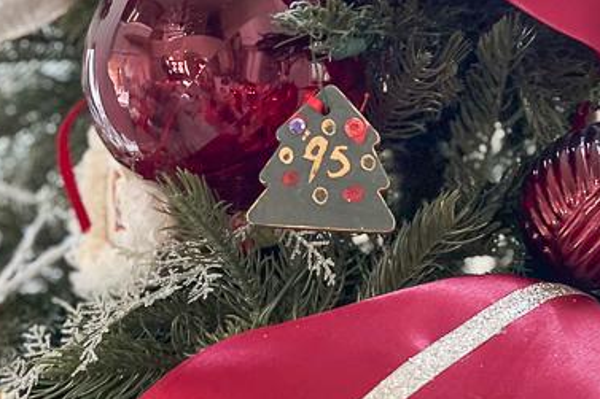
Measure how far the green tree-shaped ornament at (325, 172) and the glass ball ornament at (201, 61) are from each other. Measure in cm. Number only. 6.6
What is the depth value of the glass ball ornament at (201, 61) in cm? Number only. 57.2
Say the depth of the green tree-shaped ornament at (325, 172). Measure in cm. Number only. 56.8
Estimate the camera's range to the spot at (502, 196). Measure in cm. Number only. 61.9
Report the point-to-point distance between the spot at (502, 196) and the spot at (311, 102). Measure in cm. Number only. 9.9
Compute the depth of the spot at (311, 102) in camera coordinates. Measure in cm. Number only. 57.4
